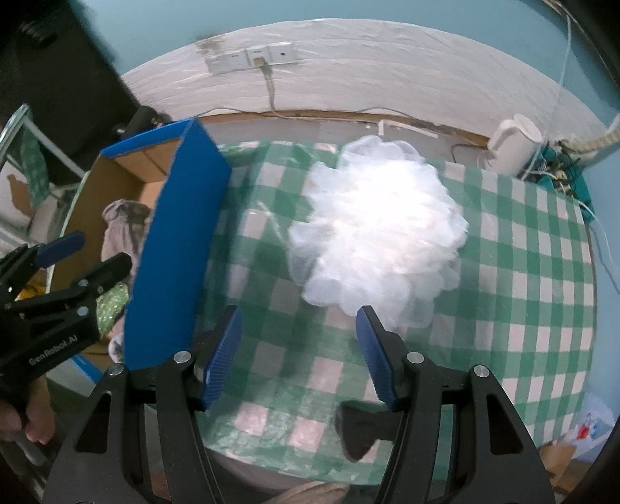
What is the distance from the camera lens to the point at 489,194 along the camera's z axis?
0.809 feet

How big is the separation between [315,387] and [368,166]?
0.697 feet

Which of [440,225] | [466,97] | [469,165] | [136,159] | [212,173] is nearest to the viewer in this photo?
[440,225]

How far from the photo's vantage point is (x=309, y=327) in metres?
0.239

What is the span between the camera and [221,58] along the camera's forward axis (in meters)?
0.617

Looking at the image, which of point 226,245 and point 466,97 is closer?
point 226,245

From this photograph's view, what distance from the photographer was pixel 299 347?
23.2cm

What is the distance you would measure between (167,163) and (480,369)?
410 millimetres

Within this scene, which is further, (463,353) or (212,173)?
(212,173)

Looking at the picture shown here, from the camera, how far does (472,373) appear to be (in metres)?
0.060

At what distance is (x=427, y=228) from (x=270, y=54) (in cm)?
79.9

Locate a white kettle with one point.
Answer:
(514, 145)

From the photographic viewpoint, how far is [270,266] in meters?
0.259

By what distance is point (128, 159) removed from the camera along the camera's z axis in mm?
299

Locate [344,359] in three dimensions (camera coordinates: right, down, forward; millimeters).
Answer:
(45, 112, 225)

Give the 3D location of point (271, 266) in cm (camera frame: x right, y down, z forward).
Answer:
(-3.2, 1.7, 25.9)

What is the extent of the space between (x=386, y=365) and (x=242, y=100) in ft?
3.369

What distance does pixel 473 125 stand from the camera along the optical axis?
24.53 inches

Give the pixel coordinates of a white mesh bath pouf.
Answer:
[376, 237]
